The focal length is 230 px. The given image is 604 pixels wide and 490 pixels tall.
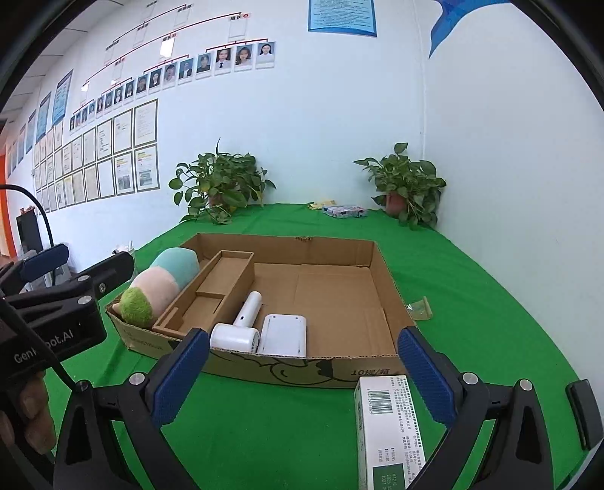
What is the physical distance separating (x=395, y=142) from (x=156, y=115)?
5.547ft

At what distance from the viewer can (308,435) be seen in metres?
0.22

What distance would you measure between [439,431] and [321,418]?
16.4 cm

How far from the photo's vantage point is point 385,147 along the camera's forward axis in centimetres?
121.4

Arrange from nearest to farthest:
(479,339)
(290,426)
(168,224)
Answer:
(290,426), (479,339), (168,224)

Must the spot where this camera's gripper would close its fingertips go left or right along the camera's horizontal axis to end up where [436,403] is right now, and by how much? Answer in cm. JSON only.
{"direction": "right", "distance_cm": 4.8}

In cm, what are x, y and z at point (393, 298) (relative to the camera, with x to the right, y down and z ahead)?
(16.5, 7.2, 40.2)

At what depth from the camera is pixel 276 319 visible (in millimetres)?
387

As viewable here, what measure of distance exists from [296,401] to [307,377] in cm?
3.8

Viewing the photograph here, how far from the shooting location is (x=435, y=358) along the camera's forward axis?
0.247 feet

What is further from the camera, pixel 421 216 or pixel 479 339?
pixel 421 216

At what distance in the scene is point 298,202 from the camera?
1.41 metres

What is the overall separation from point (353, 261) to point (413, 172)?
2.539 feet

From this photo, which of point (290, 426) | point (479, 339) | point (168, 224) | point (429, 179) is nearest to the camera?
point (290, 426)

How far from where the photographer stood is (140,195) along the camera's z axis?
4.913 feet

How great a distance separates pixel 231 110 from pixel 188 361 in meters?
1.55

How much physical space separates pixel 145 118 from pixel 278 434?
204.2cm

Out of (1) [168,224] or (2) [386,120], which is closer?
(2) [386,120]

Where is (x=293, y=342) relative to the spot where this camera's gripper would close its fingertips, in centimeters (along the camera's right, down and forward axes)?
(-1.6, 9.1, 21.1)

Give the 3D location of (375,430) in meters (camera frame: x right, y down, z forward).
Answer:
(0.078, 0.186, 0.194)

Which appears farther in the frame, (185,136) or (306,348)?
(185,136)

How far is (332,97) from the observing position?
1117mm

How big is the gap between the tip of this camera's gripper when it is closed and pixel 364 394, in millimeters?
183

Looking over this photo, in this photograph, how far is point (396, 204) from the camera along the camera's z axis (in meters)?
1.17

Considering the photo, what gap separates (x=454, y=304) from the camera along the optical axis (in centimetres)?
45.8

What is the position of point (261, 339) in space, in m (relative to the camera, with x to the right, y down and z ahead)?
(-0.066, 0.125, 0.345)

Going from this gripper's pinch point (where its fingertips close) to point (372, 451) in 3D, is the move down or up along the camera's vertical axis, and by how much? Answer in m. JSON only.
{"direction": "down", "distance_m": 0.161}
